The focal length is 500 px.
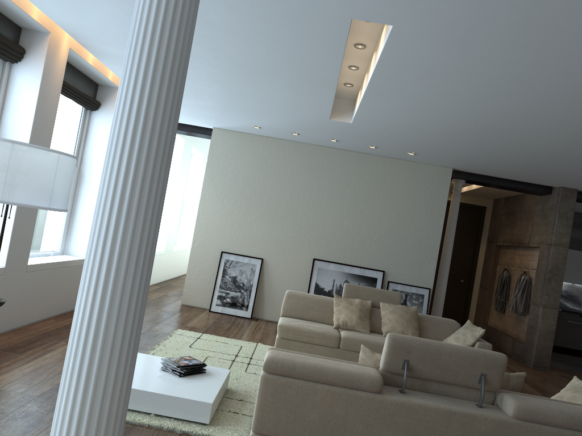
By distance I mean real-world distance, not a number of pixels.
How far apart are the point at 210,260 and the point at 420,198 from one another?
3.61m

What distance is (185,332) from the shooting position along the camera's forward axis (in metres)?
6.34

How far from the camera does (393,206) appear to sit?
27.2ft

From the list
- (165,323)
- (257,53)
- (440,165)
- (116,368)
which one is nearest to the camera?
(116,368)

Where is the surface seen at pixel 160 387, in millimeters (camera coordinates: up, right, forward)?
(-1255, -965, 3729)

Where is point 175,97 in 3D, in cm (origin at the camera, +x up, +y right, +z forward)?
(31, -30, 131)

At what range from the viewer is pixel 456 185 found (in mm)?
8707

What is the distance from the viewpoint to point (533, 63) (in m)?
3.65

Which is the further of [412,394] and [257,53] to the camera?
[257,53]

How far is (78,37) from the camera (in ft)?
16.1

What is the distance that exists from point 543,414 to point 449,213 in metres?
5.92

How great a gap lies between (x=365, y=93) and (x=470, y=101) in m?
1.02

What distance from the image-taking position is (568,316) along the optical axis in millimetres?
10372

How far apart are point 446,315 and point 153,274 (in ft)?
20.9

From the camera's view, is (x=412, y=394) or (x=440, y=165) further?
(x=440, y=165)

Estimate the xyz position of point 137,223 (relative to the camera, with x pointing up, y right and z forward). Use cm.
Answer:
(-1, -38, 126)

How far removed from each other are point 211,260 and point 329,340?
3.00m

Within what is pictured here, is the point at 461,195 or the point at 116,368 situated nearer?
the point at 116,368

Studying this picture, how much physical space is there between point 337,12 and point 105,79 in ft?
13.3

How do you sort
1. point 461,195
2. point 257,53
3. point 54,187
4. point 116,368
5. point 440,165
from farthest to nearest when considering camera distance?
point 461,195 > point 440,165 > point 257,53 > point 54,187 > point 116,368

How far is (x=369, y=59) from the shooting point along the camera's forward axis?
495cm

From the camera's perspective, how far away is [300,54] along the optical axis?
169 inches

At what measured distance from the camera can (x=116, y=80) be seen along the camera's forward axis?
21.8 ft
